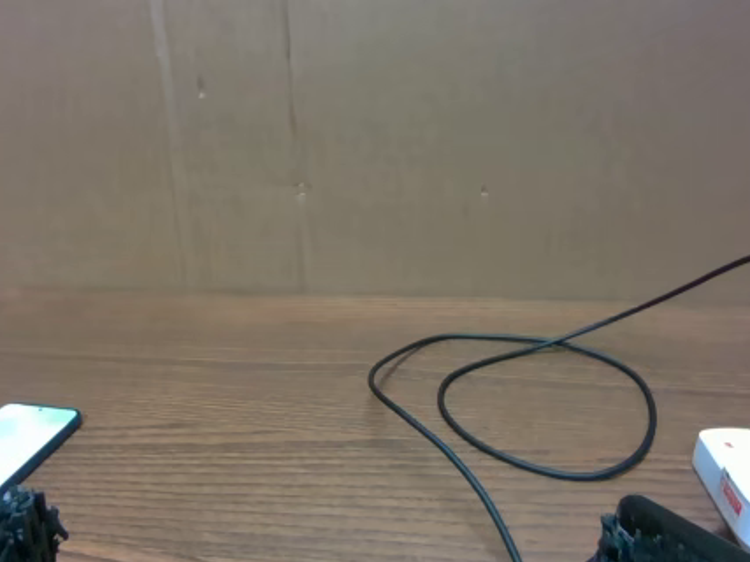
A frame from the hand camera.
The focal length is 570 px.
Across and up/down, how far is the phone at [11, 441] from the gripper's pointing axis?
left 240 millimeters / down 187 millimeters

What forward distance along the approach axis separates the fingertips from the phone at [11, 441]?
265 millimeters

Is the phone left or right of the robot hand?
left

